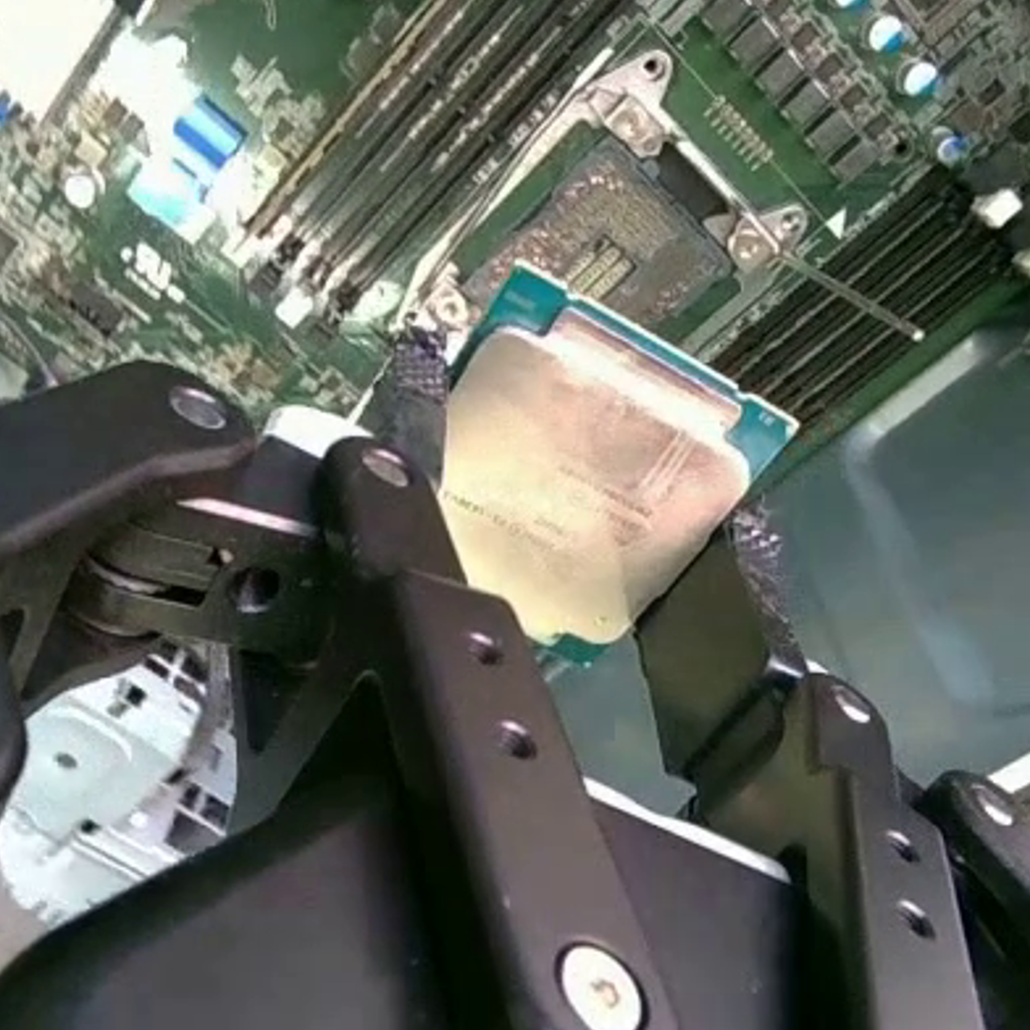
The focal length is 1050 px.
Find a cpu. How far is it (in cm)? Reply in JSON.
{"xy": [589, 479], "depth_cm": 14.3}
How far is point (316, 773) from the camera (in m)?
0.092
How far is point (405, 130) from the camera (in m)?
0.272
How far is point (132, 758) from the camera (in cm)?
29.7
